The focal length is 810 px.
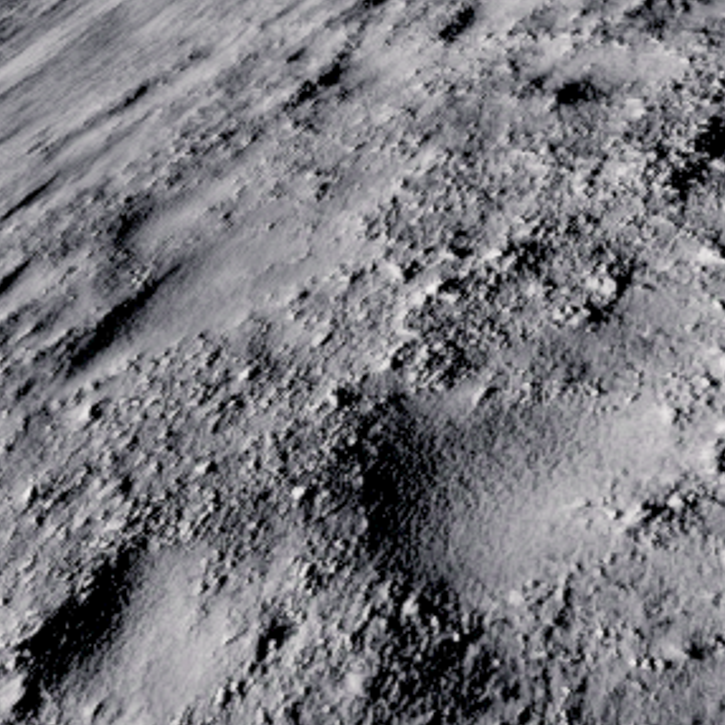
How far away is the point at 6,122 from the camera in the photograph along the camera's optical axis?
1245 centimetres

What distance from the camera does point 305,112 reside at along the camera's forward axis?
22.1 feet

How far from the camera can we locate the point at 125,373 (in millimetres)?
4016

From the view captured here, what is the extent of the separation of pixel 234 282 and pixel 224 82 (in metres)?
4.93

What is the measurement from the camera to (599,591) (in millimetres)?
2070

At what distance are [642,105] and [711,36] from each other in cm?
68

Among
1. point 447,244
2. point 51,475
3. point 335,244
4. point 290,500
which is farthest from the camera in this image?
point 335,244

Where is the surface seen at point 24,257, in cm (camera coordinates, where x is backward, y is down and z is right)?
(-639, -82, -272)

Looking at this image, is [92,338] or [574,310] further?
[92,338]

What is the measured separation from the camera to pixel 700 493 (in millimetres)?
2256

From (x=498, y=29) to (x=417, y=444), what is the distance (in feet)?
15.0

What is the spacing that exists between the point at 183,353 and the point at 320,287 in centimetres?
74

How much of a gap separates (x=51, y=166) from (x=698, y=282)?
7.40 metres

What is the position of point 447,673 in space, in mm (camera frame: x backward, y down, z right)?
(-1980, 782, 209)

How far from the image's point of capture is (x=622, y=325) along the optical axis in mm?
3015

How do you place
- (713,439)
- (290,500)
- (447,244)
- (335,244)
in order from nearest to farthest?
(713,439), (290,500), (447,244), (335,244)

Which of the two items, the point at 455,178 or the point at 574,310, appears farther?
the point at 455,178

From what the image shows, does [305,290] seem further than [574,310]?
Yes

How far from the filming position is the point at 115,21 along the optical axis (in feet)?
55.3

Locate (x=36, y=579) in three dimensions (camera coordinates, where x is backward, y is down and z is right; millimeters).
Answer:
(-2823, 810, -1226)

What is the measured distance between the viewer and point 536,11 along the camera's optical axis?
21.2 feet

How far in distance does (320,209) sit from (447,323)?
1784 mm

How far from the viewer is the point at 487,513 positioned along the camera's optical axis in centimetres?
243
